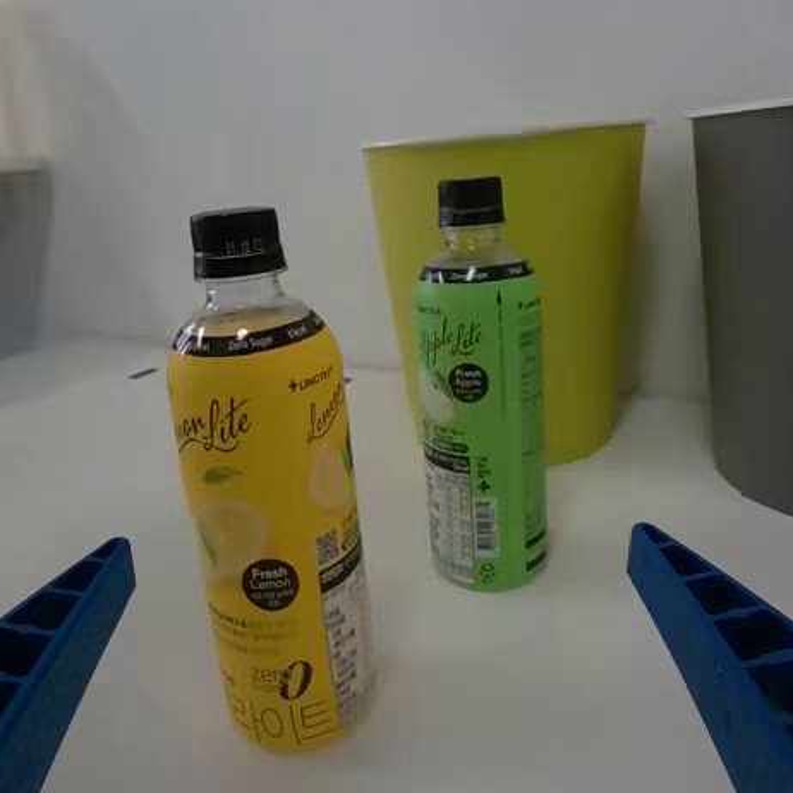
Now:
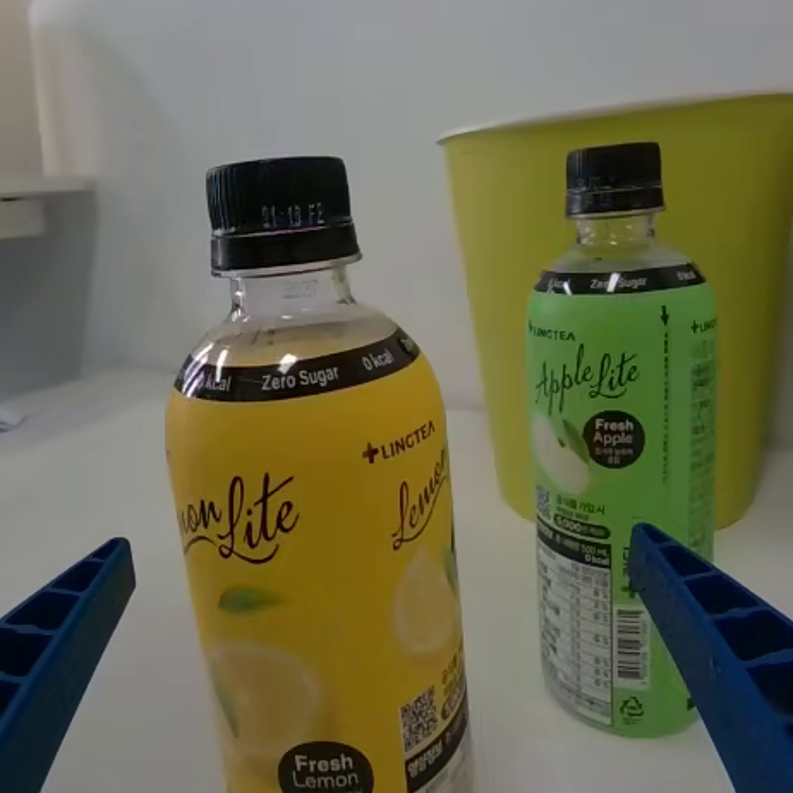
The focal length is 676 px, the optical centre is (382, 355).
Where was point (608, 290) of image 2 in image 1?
[466, 280]
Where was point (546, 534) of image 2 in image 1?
[429, 453]
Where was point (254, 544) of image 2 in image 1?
[225, 440]
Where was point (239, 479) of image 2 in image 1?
[216, 401]
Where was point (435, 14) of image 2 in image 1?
[362, 26]
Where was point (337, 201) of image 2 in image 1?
[271, 237]
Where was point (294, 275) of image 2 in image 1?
[246, 281]
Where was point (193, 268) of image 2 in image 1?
[147, 244]
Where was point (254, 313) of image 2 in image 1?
[221, 304]
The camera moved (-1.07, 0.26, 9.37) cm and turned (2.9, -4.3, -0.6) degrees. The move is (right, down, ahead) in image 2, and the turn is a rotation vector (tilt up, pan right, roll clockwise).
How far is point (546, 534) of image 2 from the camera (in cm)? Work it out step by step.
Match in image 1: (429, 453)
Lens distortion: small
With the camera's turn undone = (429, 453) rotated by (-2.9, 4.3, 0.6) degrees = (480, 490)
Disparity in x = 480 − 546 = -66 px
Pixels from centre = 480 − 382 = 98 px
Depth = (focal length × move right − pixels from centre × move ahead) ÷ disparity = (676 × (-1.07) − 98 × 9.37) ÷ (-66) = (-723.32 − 918.26) ÷ (-66) = -1641.58 ÷ (-66) = 24.9 cm
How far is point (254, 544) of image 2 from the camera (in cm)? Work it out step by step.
Match in image 1: (225, 440)
Lens distortion: small
With the camera's turn undone = (225, 440) rotated by (-2.9, 4.3, 0.6) degrees = (276, 472)
Disparity in y = 472 − 544 = -72 px
Pixels from centre = 472 − 355 = 117 px
Depth = (focal length × move down − pixels from centre × move ahead) ÷ disparity = (676 × 0.26 − 117 × 9.37) ÷ (-72) = (175.76 − 1096.29) ÷ (-72) = -920.53 ÷ (-72) = 12.8 cm
